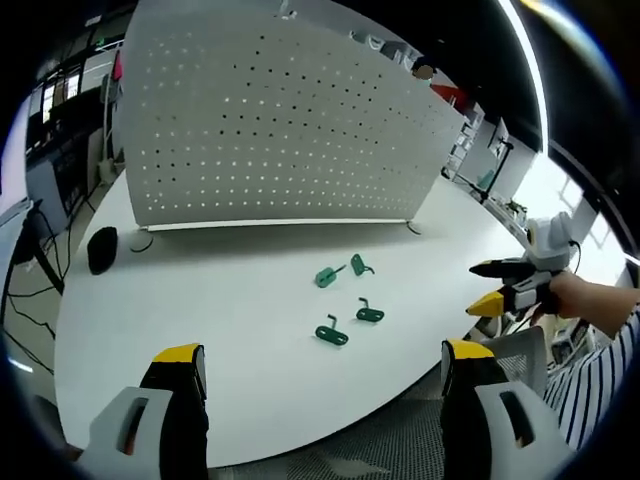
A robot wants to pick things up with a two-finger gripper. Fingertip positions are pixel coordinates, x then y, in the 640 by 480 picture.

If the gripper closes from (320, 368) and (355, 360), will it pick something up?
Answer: No

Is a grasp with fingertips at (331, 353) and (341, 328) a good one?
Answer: Yes

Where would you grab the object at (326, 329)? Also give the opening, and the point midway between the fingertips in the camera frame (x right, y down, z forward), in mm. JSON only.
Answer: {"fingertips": [[325, 323], [333, 352]], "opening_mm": 44, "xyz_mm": [10, 123, 269]}

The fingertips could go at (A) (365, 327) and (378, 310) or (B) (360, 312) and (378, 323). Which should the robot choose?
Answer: A

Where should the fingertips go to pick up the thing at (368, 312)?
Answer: [[370, 330], [372, 306]]

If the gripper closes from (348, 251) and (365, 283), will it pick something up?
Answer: Yes

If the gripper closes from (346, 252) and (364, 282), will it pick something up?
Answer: Yes

